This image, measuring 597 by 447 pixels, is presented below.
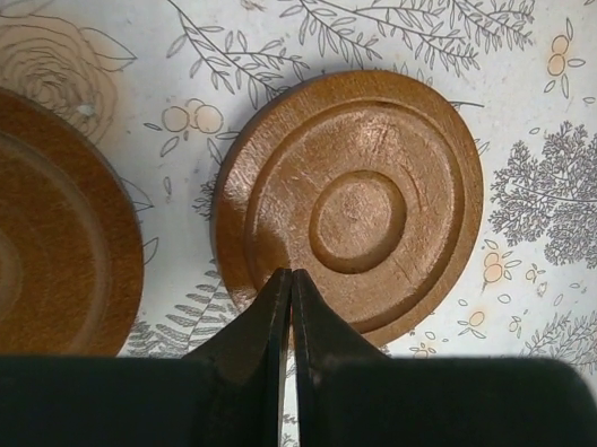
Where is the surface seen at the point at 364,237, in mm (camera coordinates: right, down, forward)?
(25, 5, 169)

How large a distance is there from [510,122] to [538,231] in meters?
0.059

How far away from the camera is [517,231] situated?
205mm

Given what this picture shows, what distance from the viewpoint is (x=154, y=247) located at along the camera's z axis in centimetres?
14.9

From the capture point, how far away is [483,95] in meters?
0.177

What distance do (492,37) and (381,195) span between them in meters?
0.077

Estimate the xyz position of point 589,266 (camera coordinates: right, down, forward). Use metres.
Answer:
(0.155, 0.023, 0.231)

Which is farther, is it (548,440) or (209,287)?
(209,287)

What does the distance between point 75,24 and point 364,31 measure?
9.2 centimetres

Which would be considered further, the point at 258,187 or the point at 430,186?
the point at 430,186

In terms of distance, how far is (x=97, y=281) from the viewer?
0.136 meters

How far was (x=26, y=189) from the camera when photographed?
123mm

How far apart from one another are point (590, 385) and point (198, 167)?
0.267m

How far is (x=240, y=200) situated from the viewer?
0.477ft

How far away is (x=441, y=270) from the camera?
0.597 feet

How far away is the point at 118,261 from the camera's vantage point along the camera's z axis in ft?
0.445

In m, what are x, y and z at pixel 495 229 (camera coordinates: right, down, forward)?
(0.090, 0.003, 0.200)

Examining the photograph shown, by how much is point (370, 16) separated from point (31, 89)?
0.110 metres

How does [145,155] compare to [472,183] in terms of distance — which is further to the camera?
[472,183]

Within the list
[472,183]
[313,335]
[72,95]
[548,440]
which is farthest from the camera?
[472,183]

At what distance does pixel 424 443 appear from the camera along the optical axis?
0.030 metres

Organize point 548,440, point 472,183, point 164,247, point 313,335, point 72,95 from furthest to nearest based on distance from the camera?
point 472,183, point 164,247, point 72,95, point 313,335, point 548,440
